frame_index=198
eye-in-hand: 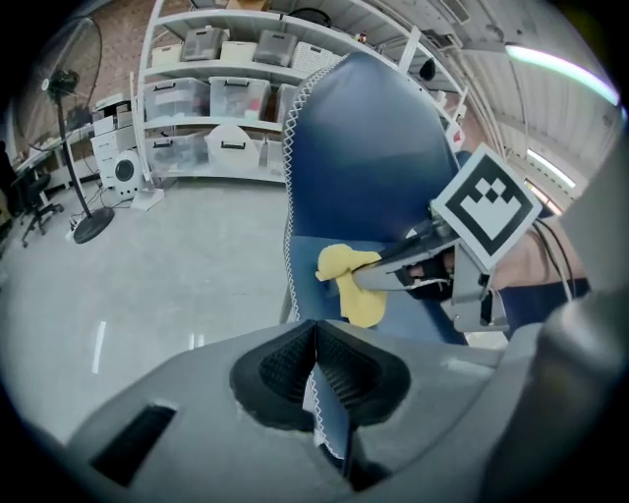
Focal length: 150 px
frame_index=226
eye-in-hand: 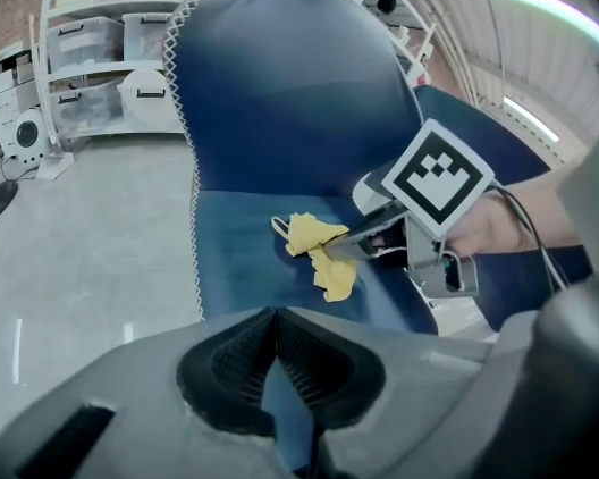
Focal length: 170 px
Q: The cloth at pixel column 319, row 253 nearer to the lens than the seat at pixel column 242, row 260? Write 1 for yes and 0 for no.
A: 0
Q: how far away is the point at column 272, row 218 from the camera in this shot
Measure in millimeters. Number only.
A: 262
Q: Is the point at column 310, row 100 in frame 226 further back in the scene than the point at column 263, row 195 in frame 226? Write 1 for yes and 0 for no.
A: 0
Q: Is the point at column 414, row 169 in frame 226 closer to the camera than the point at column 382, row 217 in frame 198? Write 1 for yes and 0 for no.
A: 1
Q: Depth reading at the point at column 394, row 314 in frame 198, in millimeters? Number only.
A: 244
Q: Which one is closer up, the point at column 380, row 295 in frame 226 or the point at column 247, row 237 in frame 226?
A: point at column 247, row 237 in frame 226
